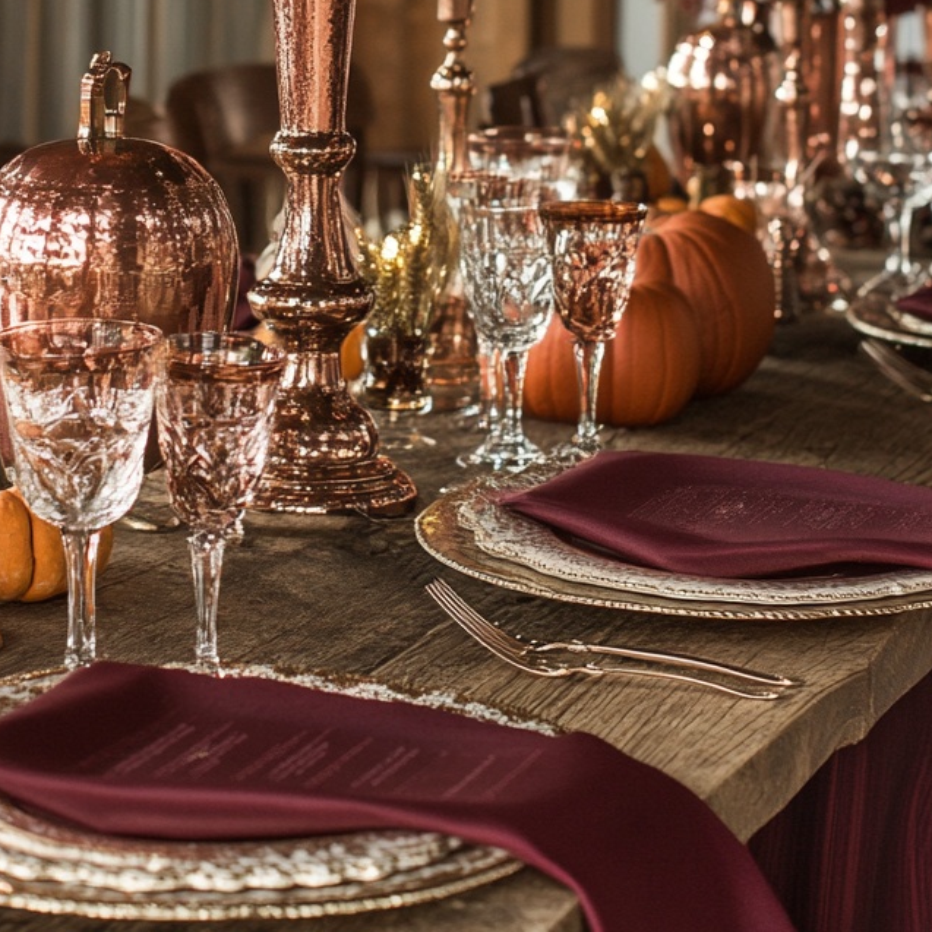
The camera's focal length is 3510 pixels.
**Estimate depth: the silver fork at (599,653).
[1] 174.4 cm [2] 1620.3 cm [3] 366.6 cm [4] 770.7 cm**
[1] 174.4 cm

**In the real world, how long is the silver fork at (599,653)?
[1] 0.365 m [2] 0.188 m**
[2] 0.188 m

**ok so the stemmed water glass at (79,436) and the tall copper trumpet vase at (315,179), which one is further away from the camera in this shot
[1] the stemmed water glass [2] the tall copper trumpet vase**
[2] the tall copper trumpet vase

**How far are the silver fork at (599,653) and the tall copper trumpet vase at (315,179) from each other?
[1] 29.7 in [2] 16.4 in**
[2] 16.4 in

